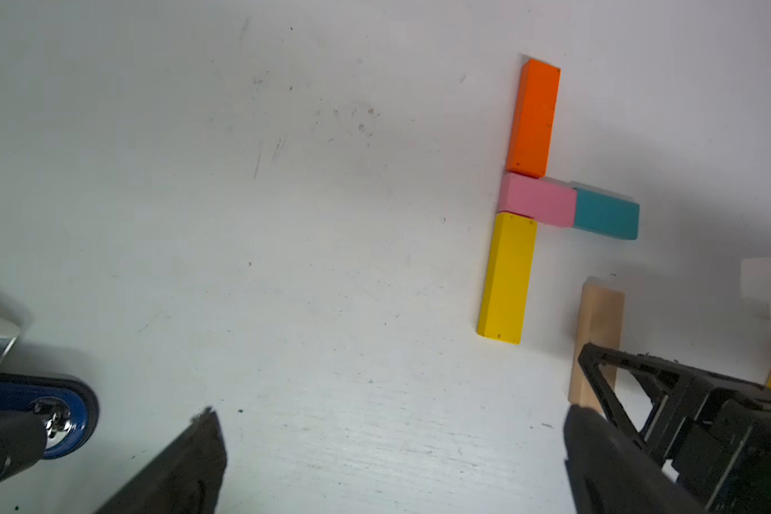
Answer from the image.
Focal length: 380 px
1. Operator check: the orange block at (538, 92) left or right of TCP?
right
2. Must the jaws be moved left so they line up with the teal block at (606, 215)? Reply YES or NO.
NO
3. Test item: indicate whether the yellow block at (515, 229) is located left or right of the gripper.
right
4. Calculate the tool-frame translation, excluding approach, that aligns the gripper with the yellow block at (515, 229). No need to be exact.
9 cm to the right / 5 cm down
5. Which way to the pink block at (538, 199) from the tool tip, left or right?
right
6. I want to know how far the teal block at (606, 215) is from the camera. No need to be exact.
around 31 cm
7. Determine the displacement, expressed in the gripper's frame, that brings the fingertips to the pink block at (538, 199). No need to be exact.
11 cm to the right / 4 cm down / 21 cm forward
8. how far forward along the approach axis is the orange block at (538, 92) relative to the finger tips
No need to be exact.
around 25 cm
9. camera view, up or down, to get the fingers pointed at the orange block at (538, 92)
up
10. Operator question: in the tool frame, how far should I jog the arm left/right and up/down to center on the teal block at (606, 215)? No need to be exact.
16 cm to the right / 5 cm down
